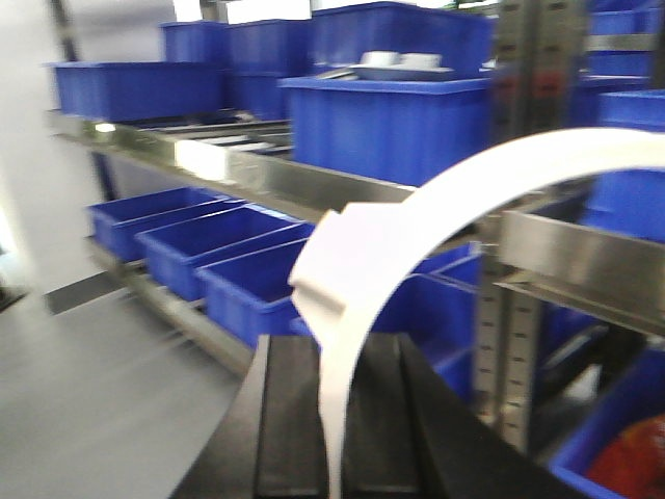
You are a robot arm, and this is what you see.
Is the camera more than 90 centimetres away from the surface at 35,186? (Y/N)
Y

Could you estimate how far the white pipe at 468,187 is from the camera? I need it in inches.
3.5 inches

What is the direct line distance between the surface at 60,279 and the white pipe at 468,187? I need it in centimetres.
256.0 centimetres

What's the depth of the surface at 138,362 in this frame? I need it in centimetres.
204.5 centimetres

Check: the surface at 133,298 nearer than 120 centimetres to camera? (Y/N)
N

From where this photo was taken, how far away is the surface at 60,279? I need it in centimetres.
232.7 centimetres

